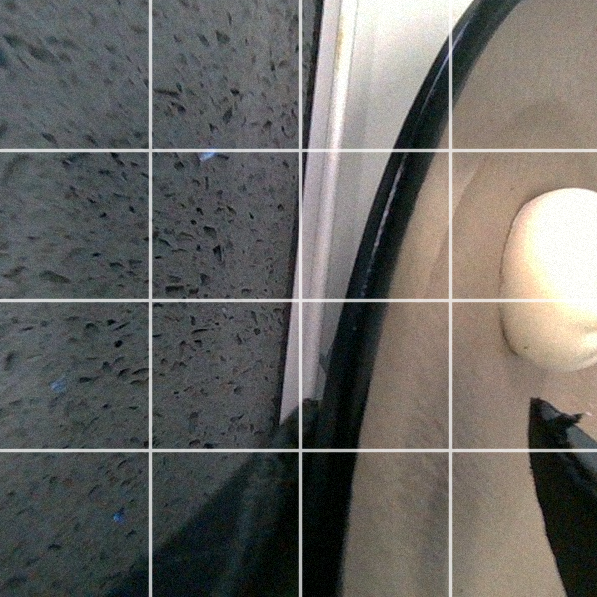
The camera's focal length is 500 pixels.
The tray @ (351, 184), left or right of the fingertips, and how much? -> left: 0.014 meters
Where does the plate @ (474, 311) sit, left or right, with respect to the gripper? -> right
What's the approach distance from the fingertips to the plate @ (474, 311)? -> approximately 0.042 meters
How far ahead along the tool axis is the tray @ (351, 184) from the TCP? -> approximately 0.043 meters
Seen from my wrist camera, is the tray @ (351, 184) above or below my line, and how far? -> up: 0.034 meters
